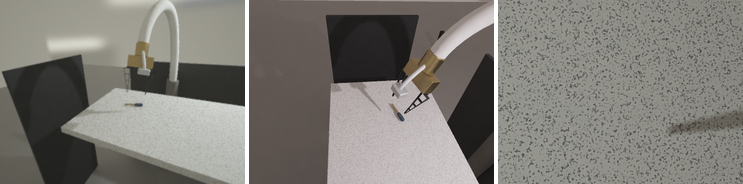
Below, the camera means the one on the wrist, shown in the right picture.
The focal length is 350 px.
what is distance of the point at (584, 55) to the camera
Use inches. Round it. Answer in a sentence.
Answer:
I'd estimate 8 in.
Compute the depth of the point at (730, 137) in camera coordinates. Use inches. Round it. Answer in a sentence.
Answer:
That's 9 in.
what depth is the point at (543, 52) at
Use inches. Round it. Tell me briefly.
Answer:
Around 8 in.
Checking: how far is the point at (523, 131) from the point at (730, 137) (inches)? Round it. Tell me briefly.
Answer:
About 5 in apart.
